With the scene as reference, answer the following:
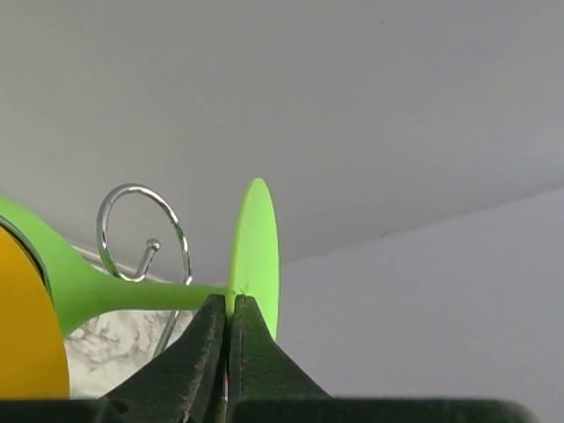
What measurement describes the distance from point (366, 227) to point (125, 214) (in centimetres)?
41.7

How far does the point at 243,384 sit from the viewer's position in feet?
0.27

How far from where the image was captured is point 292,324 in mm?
1013

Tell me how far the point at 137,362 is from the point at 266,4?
58.8 cm

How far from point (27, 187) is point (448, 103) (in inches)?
18.49

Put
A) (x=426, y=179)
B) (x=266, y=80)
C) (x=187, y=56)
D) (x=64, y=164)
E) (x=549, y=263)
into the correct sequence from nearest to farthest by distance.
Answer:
(x=187, y=56) < (x=266, y=80) < (x=64, y=164) < (x=426, y=179) < (x=549, y=263)

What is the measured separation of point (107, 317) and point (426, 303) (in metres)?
0.54

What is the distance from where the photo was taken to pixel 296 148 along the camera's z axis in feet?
2.02

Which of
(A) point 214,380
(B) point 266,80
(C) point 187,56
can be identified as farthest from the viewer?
(B) point 266,80

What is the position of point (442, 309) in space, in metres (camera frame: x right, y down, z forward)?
(0.280, 0.173, 0.935)

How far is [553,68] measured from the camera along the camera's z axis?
0.55 metres

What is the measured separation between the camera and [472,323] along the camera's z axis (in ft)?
2.99

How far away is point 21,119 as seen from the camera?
472 mm

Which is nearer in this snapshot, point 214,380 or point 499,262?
point 214,380

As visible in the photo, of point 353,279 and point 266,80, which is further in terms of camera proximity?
point 353,279

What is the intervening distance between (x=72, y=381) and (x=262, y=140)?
0.38 meters

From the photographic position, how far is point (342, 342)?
0.97 metres

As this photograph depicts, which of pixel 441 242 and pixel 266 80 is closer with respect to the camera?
pixel 266 80

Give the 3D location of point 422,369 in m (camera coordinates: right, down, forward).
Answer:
(0.243, 0.274, 0.918)

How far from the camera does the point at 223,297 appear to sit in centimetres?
13.9

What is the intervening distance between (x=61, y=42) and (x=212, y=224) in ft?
1.38

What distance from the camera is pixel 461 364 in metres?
0.90

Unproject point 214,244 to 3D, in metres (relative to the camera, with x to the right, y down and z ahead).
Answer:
(-0.110, 0.055, 0.866)
